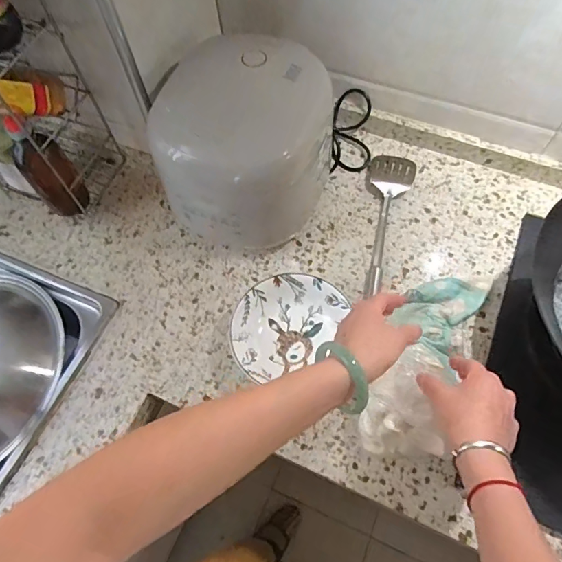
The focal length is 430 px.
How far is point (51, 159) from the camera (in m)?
0.61
